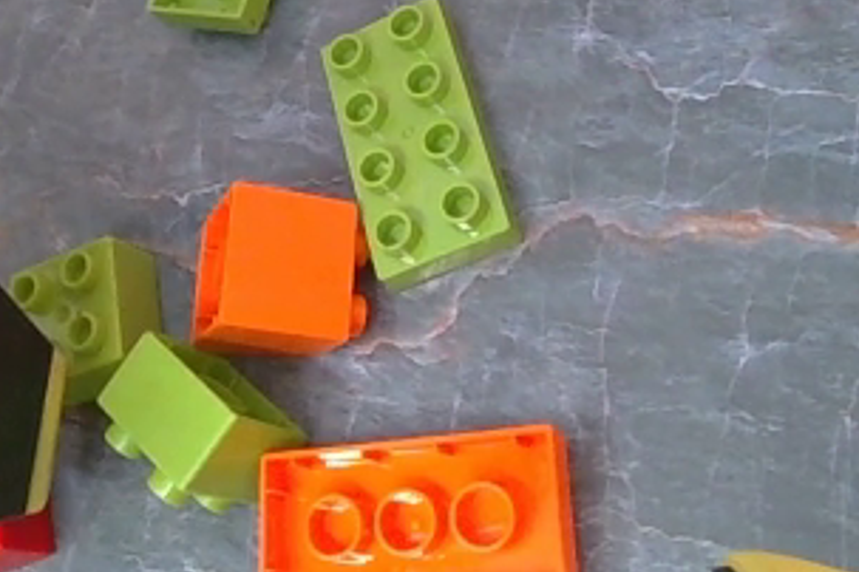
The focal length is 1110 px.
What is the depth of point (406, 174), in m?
0.25
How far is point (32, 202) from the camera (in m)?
0.31
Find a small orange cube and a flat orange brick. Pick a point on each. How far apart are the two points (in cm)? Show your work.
Small orange cube: pixel (279, 270), depth ≈ 23.7 cm
Flat orange brick: pixel (420, 516), depth ≈ 21.8 cm
Gap in the image plane ≈ 5.5 cm
Depth gap = 23.7 - 21.8 = 1.9 cm
Straight-line distance = √(gap in the image plane² + depth gap²) = √(5.5² + 1.9²) = 5.8 cm
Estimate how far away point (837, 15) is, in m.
0.23
